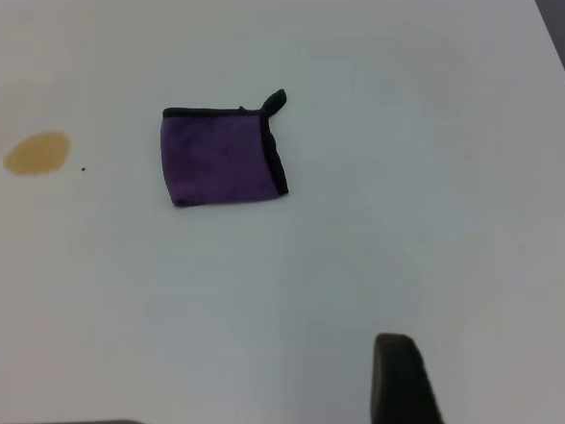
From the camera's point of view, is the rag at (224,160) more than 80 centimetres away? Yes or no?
No.
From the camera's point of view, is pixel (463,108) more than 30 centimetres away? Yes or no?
Yes.
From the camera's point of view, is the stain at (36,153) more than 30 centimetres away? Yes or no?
Yes.
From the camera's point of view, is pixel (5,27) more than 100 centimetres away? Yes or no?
No.
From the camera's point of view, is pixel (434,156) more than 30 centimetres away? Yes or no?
Yes.
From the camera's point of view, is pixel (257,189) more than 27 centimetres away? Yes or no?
Yes.
